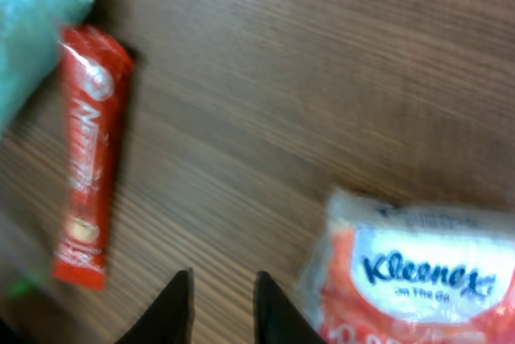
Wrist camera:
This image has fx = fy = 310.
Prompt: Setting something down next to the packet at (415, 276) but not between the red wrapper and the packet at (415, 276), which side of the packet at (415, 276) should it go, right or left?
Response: right

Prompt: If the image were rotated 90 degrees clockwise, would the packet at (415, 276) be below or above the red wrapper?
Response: below

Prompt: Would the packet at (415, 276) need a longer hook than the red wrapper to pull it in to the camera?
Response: no

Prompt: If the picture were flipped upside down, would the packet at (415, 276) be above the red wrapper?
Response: yes

